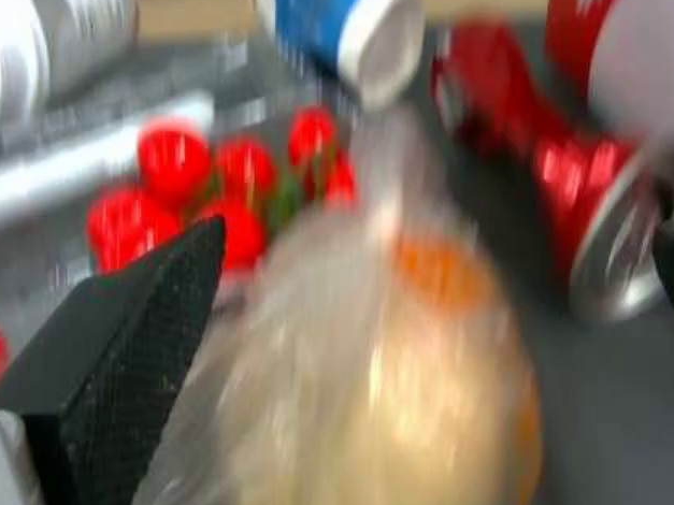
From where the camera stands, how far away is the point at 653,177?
6.11 inches

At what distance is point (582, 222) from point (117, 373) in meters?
0.133

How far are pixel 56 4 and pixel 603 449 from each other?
14.05 inches

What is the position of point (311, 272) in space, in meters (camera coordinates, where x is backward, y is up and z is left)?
(-0.118, -0.003, 0.005)

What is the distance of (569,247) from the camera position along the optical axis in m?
0.161

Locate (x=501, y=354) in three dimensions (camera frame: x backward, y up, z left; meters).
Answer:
(-0.119, -0.018, -0.038)

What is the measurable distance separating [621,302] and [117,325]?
16.3 cm

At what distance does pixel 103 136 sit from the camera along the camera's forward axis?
12.00 inches

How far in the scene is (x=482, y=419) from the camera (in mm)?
113

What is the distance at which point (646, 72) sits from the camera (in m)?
0.206

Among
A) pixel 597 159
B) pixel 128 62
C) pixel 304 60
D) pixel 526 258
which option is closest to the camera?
pixel 597 159

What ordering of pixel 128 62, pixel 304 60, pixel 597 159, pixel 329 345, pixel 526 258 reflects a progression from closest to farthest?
pixel 329 345
pixel 597 159
pixel 526 258
pixel 304 60
pixel 128 62

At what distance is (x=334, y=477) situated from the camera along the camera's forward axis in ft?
0.359

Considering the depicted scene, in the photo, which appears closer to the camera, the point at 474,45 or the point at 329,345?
the point at 329,345

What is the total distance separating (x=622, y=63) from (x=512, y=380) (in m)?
0.166

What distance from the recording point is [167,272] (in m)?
0.099

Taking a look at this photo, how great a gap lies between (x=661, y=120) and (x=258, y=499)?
0.628 ft

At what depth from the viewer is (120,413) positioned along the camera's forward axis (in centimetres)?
8.5

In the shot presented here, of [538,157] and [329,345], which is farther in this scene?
[538,157]

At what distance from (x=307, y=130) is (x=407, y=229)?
0.144 meters

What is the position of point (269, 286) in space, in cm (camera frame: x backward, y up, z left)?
(-12.6, -0.6, 1.6)

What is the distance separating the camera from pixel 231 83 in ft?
1.094

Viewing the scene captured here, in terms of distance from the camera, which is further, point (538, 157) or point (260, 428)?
point (538, 157)
